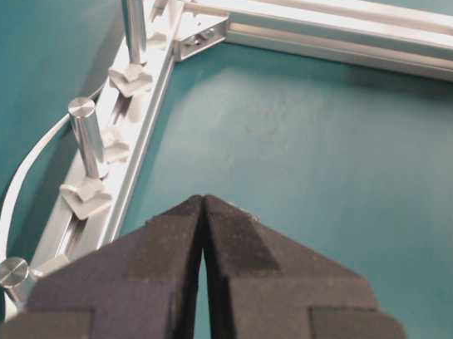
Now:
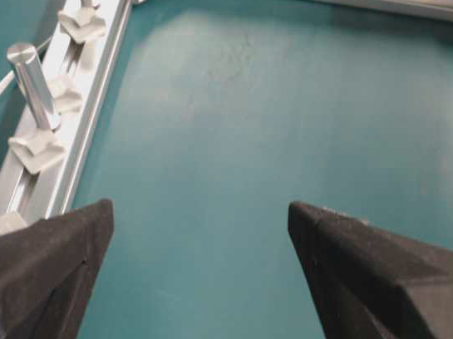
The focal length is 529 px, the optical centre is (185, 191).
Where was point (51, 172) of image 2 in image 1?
[98, 219]
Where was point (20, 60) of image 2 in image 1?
[80, 113]
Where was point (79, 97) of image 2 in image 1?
[126, 148]
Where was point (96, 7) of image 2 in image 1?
[143, 64]
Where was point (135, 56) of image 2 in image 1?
[176, 111]
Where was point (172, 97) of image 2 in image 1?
[211, 150]
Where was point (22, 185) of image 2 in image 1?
[69, 231]
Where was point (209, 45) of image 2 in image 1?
[247, 102]
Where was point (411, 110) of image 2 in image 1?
[443, 169]
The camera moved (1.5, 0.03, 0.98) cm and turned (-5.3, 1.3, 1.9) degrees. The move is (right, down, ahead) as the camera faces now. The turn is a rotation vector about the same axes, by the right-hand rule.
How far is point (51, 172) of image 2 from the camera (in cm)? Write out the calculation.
Match in image 1: (98, 219)
Lens distortion: small
With the camera's turn undone = (98, 219) rotated by (5.3, -1.3, -1.9) degrees = (86, 173)
Parallax in x = 86 - 51 = 35 px
Pixels from centre = 86 - 185 = -99 px
Depth = (focal length * move right - pixels from centre * move ahead) / parallax = (529 * 1.5 - (-99) * 0.98) / 35 = (793.5 - (-97.02)) / 35 = 890.52 / 35 = 25.4 cm
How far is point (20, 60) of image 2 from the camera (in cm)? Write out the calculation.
Match in image 1: (80, 113)
Lens distortion: small
With the camera's turn undone = (80, 113) rotated by (5.3, -1.3, -1.9) degrees = (62, 65)
Parallax in x = 62 - 20 = 42 px
Pixels from centre = 62 - 185 = -123 px
Depth = (focal length * move right - pixels from centre * move ahead) / parallax = (529 * 1.5 - (-123) * 0.98) / 42 = (793.5 - (-120.54)) / 42 = 914.04 / 42 = 21.8 cm
